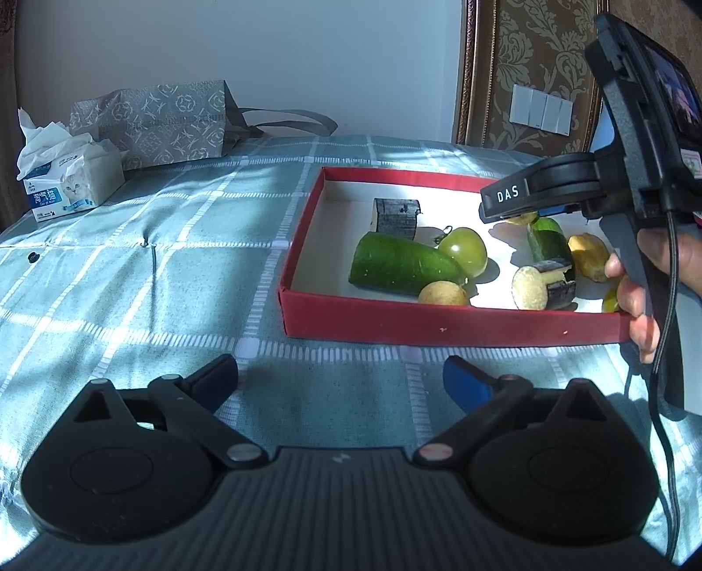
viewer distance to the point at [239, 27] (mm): 528
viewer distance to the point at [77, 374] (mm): 142
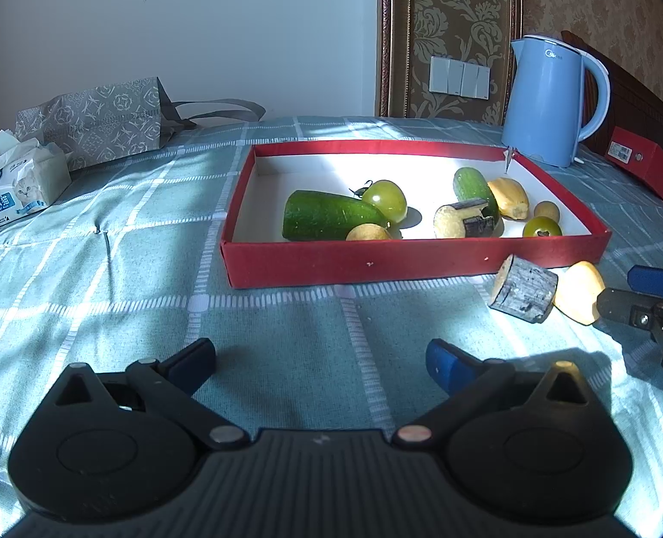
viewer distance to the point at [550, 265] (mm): 208
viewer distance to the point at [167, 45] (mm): 518
